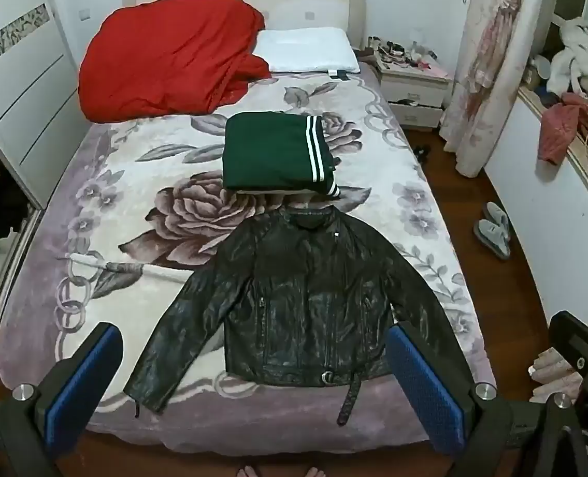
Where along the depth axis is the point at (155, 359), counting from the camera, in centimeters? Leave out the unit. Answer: 64.8
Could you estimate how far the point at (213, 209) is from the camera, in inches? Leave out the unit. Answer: 35.6
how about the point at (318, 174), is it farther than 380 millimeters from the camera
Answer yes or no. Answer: yes
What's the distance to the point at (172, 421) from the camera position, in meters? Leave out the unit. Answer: 0.600
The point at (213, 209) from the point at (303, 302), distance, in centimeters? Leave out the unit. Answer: 38.1
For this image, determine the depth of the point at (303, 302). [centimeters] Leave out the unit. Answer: 74.8
